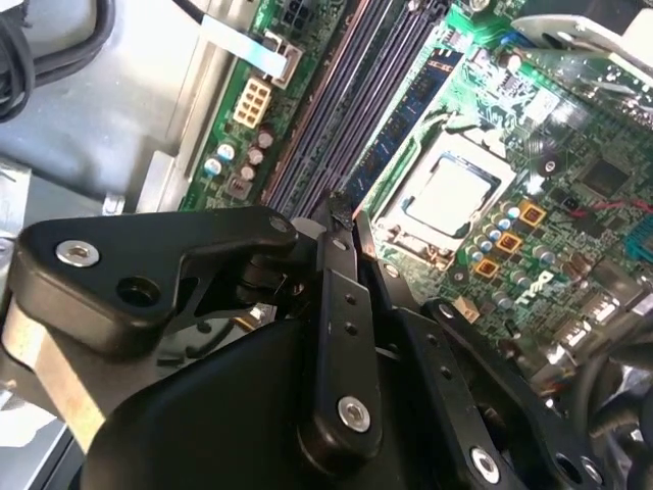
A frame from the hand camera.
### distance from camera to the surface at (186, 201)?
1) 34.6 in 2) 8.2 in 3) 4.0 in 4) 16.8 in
2

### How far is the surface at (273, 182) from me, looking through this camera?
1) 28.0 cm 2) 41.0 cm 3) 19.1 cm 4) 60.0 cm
3

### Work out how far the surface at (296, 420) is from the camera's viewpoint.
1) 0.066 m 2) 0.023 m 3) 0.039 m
1

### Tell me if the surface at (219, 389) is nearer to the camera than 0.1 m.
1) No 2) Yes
2

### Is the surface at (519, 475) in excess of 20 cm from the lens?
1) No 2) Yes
1

